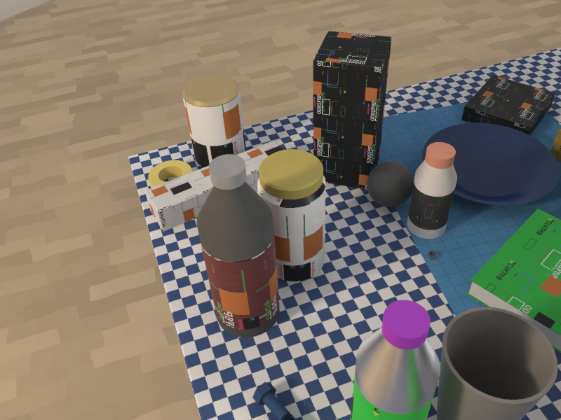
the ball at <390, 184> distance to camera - 64.7 centimeters
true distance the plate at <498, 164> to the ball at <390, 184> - 18.5 centimeters
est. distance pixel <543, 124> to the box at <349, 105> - 34.4 centimeters
